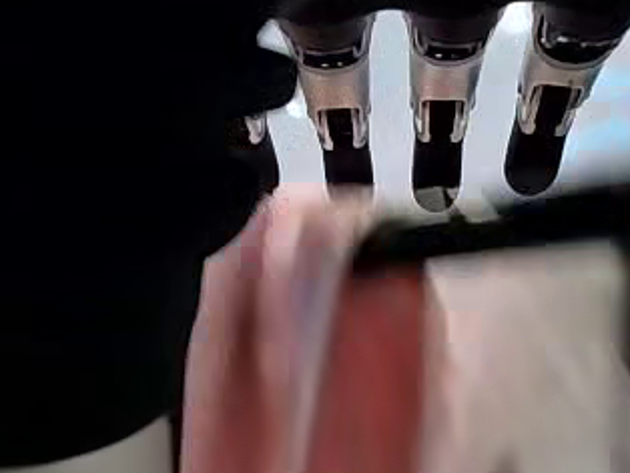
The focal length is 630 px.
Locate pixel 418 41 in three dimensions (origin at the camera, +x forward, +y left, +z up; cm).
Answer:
(15.6, -2.5, 4.5)

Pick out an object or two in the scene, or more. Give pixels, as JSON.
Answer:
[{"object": "dark wall rail", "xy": [518, 227]}]

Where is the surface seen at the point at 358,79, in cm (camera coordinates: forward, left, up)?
(15.3, -1.0, 3.6)

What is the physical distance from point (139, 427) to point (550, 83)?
0.379ft

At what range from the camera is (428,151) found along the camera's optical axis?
0.185 metres

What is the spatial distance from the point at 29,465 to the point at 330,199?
14.0 centimetres

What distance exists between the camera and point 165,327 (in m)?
0.068

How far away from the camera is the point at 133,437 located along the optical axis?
2.71 inches

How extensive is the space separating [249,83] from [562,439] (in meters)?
0.174

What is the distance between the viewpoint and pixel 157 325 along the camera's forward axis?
6.7 cm

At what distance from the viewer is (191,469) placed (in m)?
0.182

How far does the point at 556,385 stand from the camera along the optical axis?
0.202m

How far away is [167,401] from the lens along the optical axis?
7.2cm

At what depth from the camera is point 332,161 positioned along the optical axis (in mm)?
175
